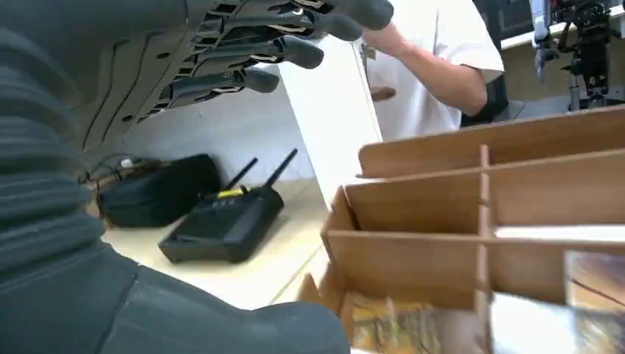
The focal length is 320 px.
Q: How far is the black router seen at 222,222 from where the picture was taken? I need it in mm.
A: 470 mm.
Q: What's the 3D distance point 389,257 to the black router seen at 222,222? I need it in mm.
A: 324 mm.
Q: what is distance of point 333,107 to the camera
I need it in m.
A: 0.456 m.
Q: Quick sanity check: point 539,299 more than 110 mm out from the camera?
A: Yes.
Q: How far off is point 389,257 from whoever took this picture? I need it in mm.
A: 200 mm.
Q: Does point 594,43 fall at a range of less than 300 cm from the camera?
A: Yes.
